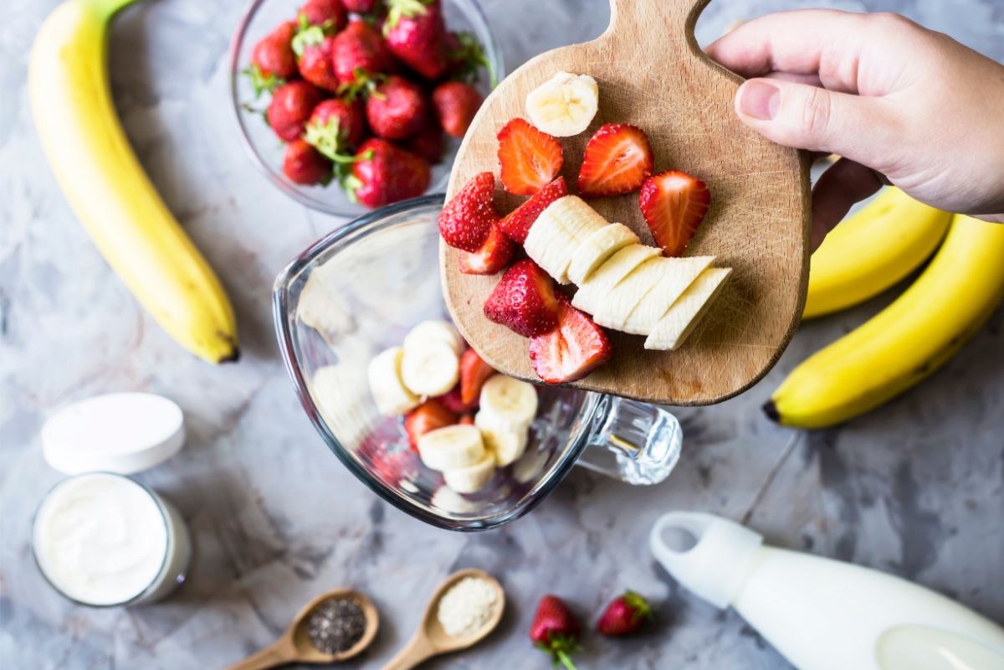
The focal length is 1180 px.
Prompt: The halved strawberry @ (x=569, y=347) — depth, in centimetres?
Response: About 44.1 cm.

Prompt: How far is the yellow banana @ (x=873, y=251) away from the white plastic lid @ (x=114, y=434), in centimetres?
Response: Somewhere around 36.3 cm.

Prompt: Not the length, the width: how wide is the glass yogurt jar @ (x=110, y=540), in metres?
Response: About 0.073 m, judging by the image.

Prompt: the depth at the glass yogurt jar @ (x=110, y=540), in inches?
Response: I'd say 21.5 in.

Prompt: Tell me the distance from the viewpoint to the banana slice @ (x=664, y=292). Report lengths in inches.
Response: 16.7 in or so.

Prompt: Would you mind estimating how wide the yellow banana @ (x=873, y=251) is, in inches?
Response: About 1.4 in.

